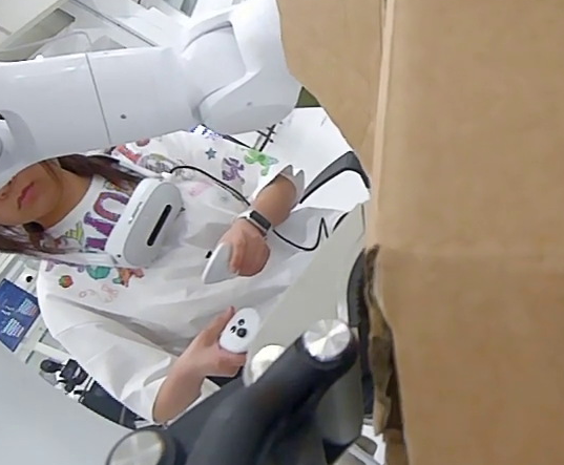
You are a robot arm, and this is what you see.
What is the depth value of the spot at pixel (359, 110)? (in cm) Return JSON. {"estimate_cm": 12}
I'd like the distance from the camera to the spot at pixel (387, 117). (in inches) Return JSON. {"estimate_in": 3}
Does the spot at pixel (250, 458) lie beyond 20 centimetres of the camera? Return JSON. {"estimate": false}
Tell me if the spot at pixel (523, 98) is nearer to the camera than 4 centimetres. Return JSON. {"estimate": false}
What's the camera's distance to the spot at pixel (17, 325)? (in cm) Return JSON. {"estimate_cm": 544}
